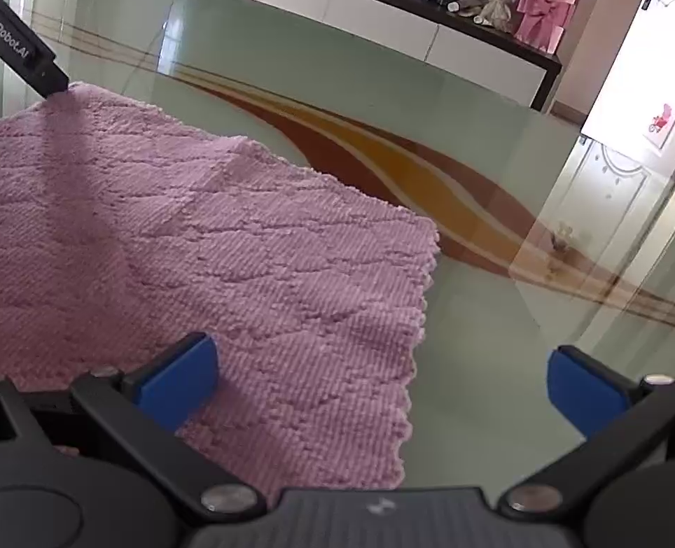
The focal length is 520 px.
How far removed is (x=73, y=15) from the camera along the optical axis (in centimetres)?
41.6

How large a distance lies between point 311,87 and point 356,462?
34.2 cm

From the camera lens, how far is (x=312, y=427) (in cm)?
16.1

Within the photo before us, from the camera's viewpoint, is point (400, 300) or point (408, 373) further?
point (400, 300)

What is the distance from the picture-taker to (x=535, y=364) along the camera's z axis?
8.87 inches

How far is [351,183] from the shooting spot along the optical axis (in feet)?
1.00

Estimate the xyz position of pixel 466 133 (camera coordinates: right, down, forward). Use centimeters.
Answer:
(11.5, -12.6, 44.3)

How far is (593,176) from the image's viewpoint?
1.552 feet

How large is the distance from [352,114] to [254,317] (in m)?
0.25

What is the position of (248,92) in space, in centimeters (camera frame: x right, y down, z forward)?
(-6.9, -13.6, 37.2)

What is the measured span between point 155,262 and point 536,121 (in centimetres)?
50.4

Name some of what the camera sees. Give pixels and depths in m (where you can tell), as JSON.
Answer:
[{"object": "glass table", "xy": [622, 282]}, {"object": "pink textured towel", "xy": [112, 248], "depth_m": 0.195}]

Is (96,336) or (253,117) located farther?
(253,117)

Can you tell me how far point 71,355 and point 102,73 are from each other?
261 millimetres

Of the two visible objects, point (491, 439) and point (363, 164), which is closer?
point (491, 439)

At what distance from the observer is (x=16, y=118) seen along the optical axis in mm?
242

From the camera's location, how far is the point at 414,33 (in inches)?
61.36

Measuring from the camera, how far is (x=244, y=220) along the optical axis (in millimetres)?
229
